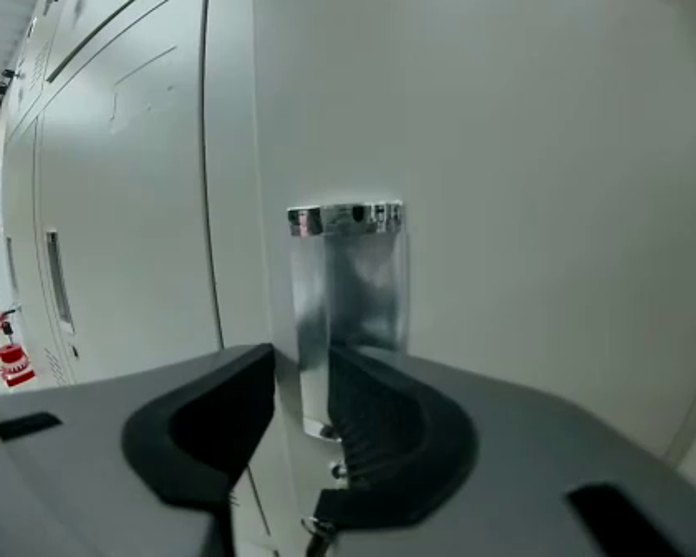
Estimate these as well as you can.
Question: Is the point at (x=143, y=236) at a shallower depth than the point at (x=506, y=214)?
Answer: nope

Question: Depth estimate for the point at (x=123, y=343), please. Use a full sentence.
Answer: The camera depth at the point at (x=123, y=343) is 142 mm.

Question: What's the depth of the point at (x=159, y=63) in this frame? Use a full sentence.
Answer: The distance between the lens and the point at (x=159, y=63) is 82 mm.

Question: The point at (x=234, y=146) closer than 200 mm to the lens?
Answer: yep

Question: Report the depth value at the point at (x=309, y=52). Use a full sentence.
Answer: The distance from the camera to the point at (x=309, y=52) is 75 mm.

Question: The point at (x=211, y=105) is how far from the camera? Use a full sentence.
Answer: The depth of the point at (x=211, y=105) is 86 mm.

